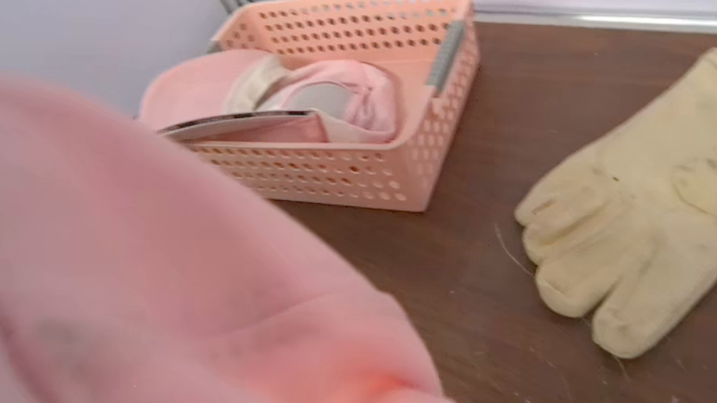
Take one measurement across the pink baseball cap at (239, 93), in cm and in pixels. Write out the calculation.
True size ≈ 24.6 cm
Endpoints: (146, 92), (397, 97)
Size in the image = √((397 - 146)² + (97 - 92)²) = 251 px
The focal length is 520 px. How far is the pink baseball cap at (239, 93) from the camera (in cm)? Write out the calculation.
Depth = focal length × true size / size in the image = 520 × 24.6 / 251 = 51.0 cm
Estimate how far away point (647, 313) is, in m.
0.316
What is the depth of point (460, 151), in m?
0.467
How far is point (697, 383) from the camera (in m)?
0.293
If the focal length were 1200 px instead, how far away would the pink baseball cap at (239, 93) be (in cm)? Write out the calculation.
Depth = focal length × true size / size in the image = 1200 × 24.6 / 251 = 117.6 cm
